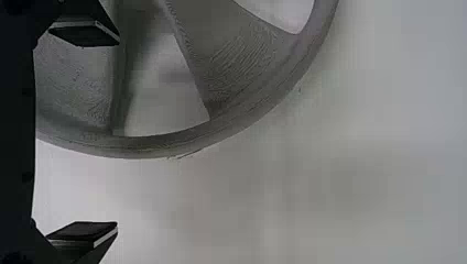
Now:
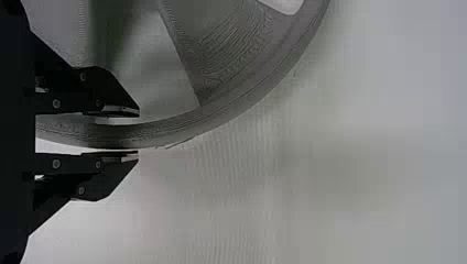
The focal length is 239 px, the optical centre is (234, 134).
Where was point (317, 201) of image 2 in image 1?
[322, 211]
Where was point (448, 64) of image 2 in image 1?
[451, 78]
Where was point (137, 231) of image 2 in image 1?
[149, 236]
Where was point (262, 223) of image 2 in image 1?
[268, 231]
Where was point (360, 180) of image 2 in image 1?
[364, 191]
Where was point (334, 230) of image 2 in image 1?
[338, 239]
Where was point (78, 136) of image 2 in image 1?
[98, 147]
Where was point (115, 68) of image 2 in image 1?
[132, 81]
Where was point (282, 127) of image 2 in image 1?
[288, 138]
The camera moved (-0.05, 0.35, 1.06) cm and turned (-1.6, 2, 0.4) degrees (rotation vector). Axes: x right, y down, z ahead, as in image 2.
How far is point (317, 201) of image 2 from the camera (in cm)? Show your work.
Same point in image 1: (322, 211)
Lens distortion: small
Corrected for the turn = (322, 211) rotated by (1.6, -2, -0.4) degrees = (312, 202)
Parallax in x = 312 − 317 = -5 px, too small to triangulate
Estimated depth ≈ 19.7 cm
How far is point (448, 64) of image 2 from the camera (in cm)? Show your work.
Same point in image 1: (451, 78)
Lens distortion: small
Corrected for the turn = (451, 78) rotated by (1.6, -2, -0.4) degrees = (437, 71)
Parallax in x = 437 − 448 = -11 px
Pixels from centre = 437 − 234 = 203 px
Depth = (focal length × move right − pixels from centre × move ahead) / parallax = (239 × (-0.05) − 203 × 1.06) / (-11) = (-11.95 − 215.18) / (-11) = -227.13 / (-11) = 20.6 cm
